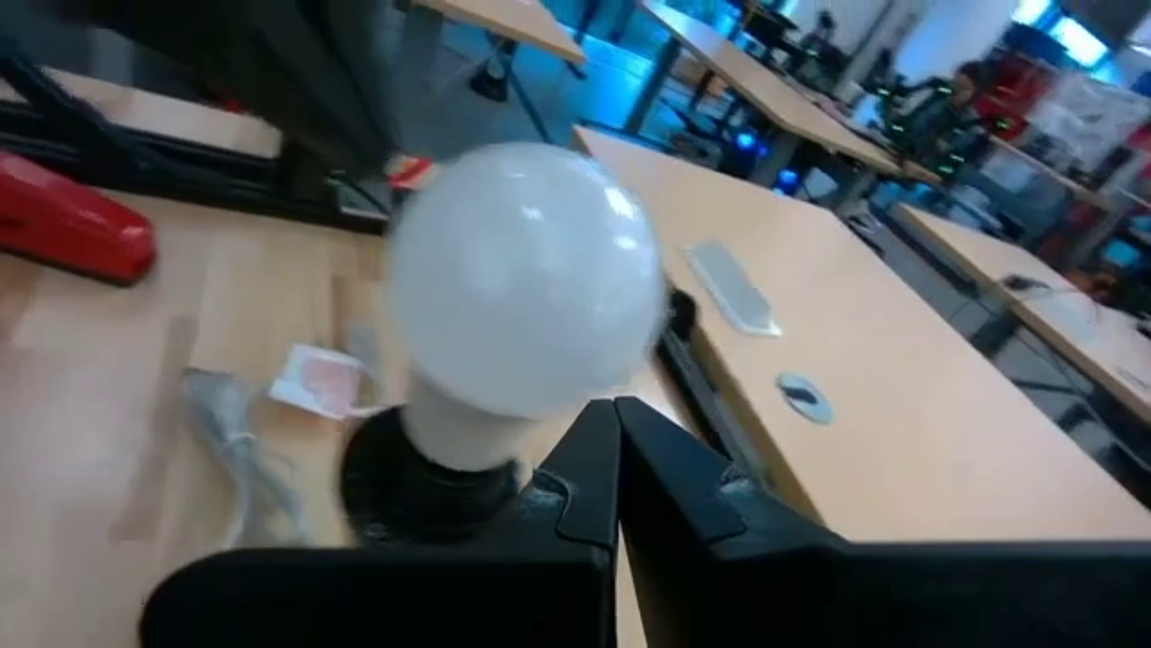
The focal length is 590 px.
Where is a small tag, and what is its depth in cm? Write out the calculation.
Location: (317, 384)
Edges: (282, 368), (356, 392)
Size in the image = √((356 - 282)² + (392 - 368)²) = 78 px
Real size ≈ 5.3 cm
Distance from the camera = focal length · real size / size in the image = 590 · 5.3 / 78 = 40.1 cm
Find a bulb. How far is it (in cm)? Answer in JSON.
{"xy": [526, 290], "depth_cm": 10.6}
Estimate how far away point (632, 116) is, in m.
3.63
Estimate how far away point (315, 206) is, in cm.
55.0
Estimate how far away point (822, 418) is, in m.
0.68
